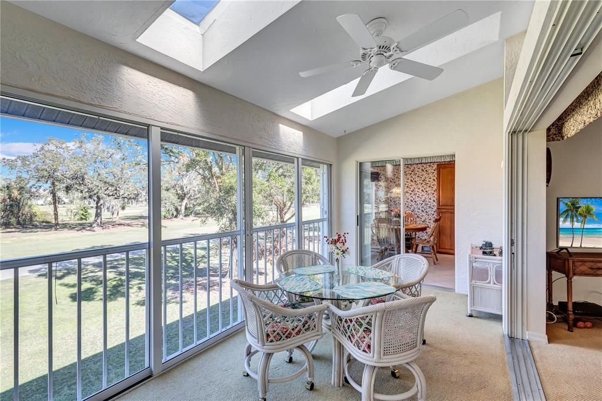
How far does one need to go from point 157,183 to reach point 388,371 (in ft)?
7.85

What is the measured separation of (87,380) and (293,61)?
9.69 feet

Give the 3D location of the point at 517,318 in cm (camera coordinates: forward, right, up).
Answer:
(275, 212, -116)

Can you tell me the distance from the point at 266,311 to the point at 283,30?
2.00 metres

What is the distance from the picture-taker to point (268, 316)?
1.92m

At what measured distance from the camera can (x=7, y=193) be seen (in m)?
1.61

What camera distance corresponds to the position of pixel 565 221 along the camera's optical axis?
319cm

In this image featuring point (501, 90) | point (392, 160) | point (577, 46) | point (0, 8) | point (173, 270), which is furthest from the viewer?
point (392, 160)

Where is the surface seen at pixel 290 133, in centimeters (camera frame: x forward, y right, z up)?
(386, -14, 93)

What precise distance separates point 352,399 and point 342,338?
1.38ft

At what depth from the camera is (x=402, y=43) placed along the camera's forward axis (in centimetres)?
170

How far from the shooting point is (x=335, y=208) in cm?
505

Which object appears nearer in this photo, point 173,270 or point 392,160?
point 173,270

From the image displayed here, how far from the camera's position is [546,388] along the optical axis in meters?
2.04

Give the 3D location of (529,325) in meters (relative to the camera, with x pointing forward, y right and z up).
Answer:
(2.72, 2.22, -1.21)

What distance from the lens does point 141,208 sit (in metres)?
2.24

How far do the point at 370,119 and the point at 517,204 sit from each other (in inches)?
92.4

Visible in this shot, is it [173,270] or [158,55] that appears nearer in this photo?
[158,55]

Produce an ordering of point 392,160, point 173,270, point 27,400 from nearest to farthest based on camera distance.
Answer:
1. point 27,400
2. point 173,270
3. point 392,160

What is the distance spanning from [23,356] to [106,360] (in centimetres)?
50

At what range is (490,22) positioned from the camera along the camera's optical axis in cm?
269

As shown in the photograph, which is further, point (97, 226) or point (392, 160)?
point (392, 160)

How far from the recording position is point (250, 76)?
259 centimetres
